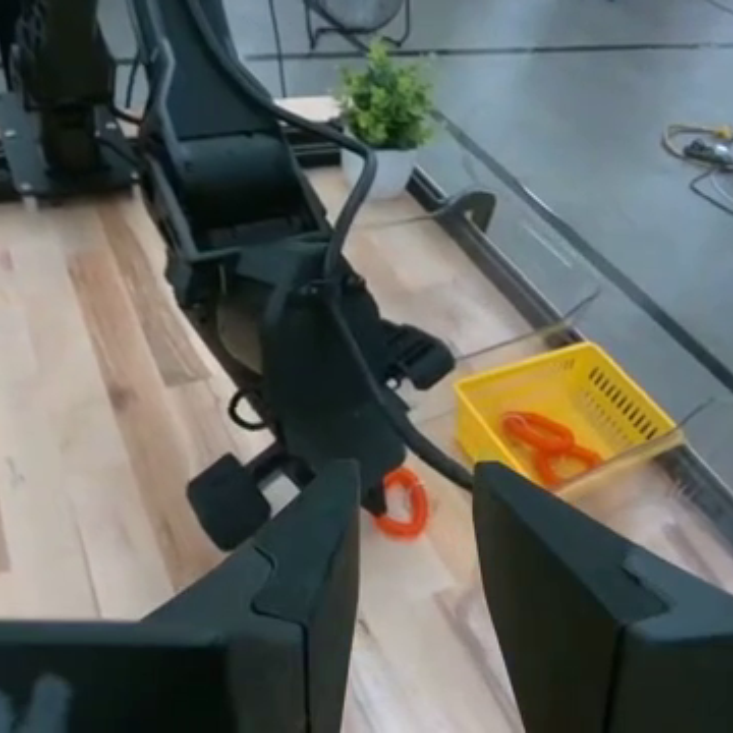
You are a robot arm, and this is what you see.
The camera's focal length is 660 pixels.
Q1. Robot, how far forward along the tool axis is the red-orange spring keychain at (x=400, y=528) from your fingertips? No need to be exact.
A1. 12 inches

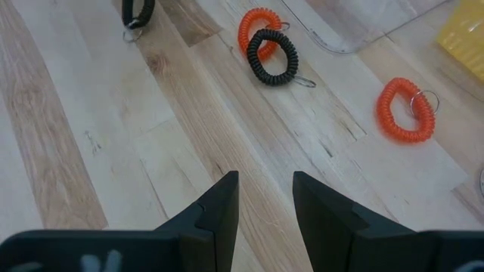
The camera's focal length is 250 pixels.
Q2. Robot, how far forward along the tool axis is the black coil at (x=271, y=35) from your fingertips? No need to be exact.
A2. 6 inches

